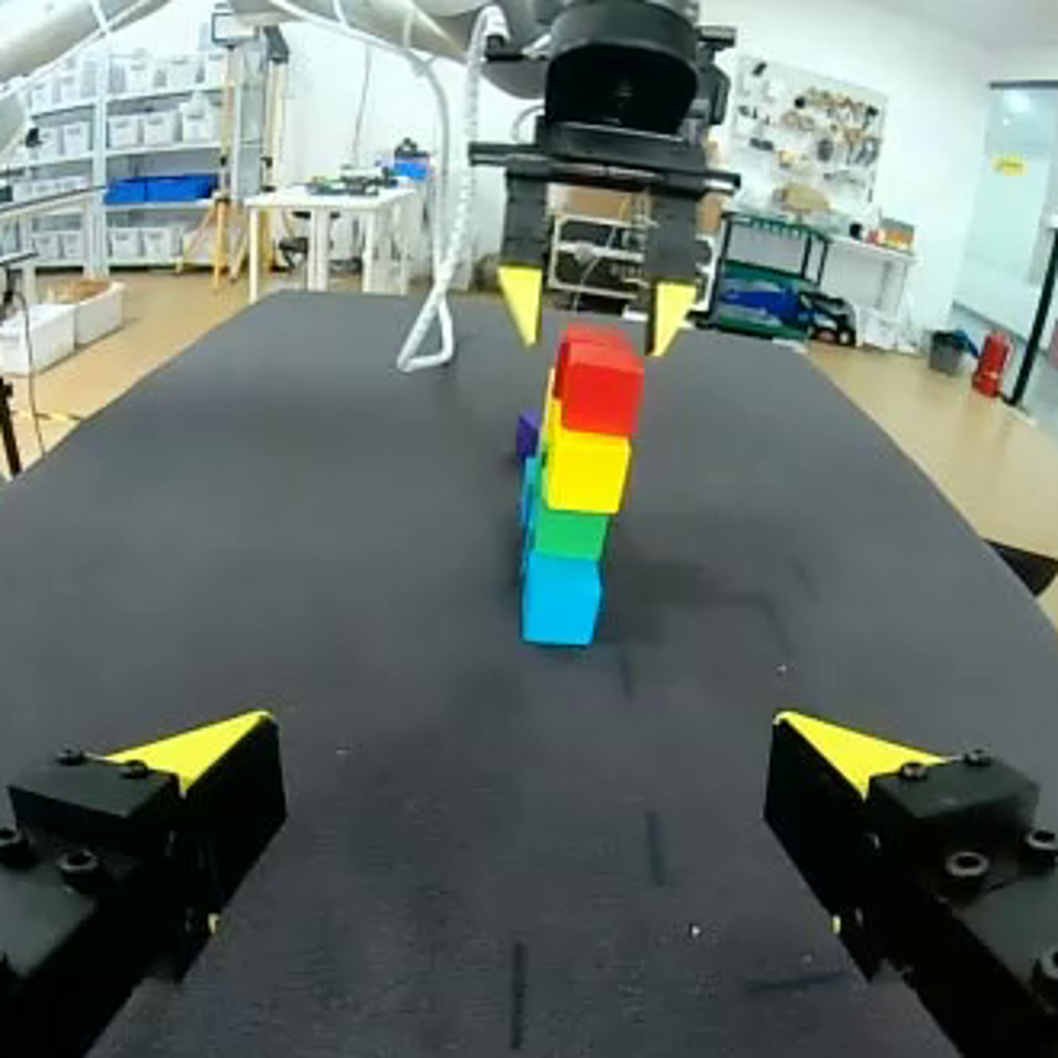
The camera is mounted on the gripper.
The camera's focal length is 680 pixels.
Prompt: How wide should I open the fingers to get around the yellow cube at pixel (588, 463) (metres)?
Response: Roughly 0.033 m

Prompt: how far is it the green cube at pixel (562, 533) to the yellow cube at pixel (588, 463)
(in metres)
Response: Roughly 0.033 m

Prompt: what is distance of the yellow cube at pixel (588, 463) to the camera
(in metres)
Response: Roughly 0.277 m

